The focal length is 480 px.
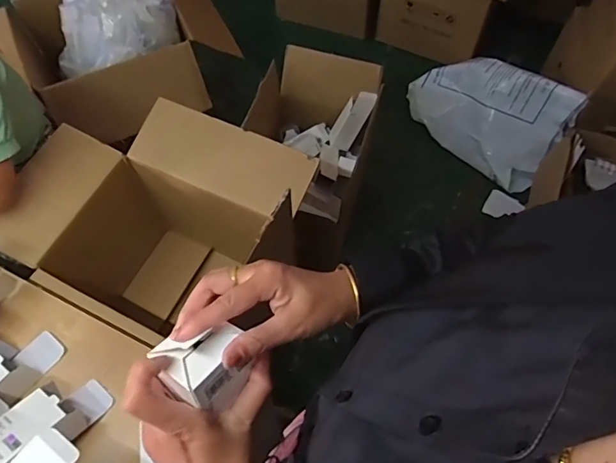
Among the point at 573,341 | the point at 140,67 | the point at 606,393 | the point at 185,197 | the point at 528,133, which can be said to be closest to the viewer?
the point at 606,393

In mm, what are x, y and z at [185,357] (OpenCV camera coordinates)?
(-101, 103, 397)

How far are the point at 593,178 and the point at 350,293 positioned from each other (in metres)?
1.427

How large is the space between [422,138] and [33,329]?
1.526m

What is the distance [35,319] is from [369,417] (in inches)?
30.90

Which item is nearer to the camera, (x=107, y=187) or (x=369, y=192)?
(x=107, y=187)

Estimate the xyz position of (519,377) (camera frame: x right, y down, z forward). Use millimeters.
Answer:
(105, 72, 238)

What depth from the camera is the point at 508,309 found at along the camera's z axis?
274mm

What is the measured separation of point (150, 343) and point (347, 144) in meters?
0.940

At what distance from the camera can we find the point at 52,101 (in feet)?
4.767

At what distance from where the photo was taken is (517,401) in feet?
0.763

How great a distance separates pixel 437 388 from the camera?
0.277 m

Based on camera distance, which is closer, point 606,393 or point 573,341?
point 606,393

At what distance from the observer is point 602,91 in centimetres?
144.2

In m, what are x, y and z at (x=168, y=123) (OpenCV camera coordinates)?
(-0.300, -0.231, 1.037)

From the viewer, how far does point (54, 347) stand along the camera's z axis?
0.843 metres

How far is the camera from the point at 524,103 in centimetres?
165.6

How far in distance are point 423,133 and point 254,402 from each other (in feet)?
5.552

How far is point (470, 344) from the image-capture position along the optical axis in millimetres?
273

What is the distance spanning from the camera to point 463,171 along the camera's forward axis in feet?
6.174

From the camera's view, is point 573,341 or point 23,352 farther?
point 23,352

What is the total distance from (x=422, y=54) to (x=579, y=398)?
213.7 centimetres

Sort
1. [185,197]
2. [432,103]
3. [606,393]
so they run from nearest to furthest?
[606,393], [185,197], [432,103]
